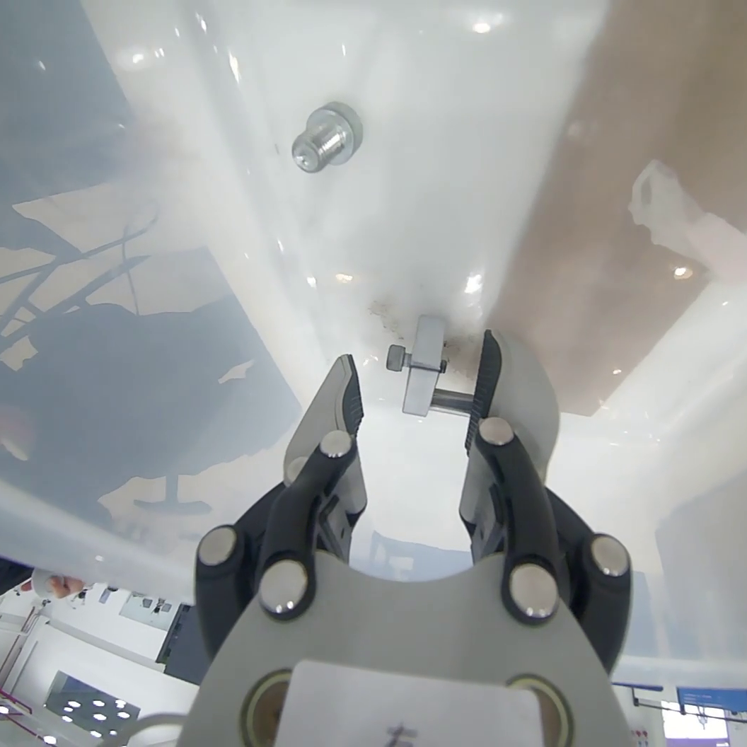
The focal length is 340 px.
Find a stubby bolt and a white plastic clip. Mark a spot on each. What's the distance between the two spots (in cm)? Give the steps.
Stubby bolt: pixel (327, 140), depth ≈ 7.8 cm
White plastic clip: pixel (682, 226), depth ≈ 9.1 cm
Difference across the image ≈ 9.6 cm
Depth difference = 9.1 − 7.8 = 1.3 cm
Straight-line distance = √(difference across the image² + depth difference²) = √(9.6² + 1.3²) = 9.7 cm
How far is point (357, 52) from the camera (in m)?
0.072
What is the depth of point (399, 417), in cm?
18.9
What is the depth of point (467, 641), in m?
0.052
